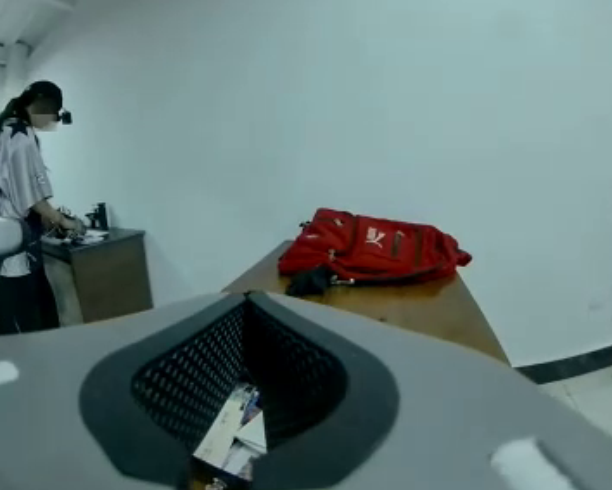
What is the depth value of the spot at <424, 14> in centimetres? Answer: The spot at <424, 14> sits about 73.2 centimeters away.
hey which is further back, the spot at <9, 201> or the spot at <68, 317> Answer: My answer is the spot at <68, 317>.
How far is the spot at <280, 32> away from the spot at <66, 189> in centimetres? Answer: It comes to 206.4 centimeters.
hey which is further back, the spot at <280, 32> or the spot at <66, 189> Answer: The spot at <66, 189> is the more distant one.
What's the depth to the spot at <450, 71> in centimetres? Answer: That's 78.9 centimeters.
Could you tell me how far apart the spot at <424, 14> and the spot at <68, 317> really are in centimetres? Answer: Around 230.6 centimeters.
Tell me the distance from the camera to the spot at <66, 182>. Report lengths in centimetres. Answer: Around 154.0 centimeters.
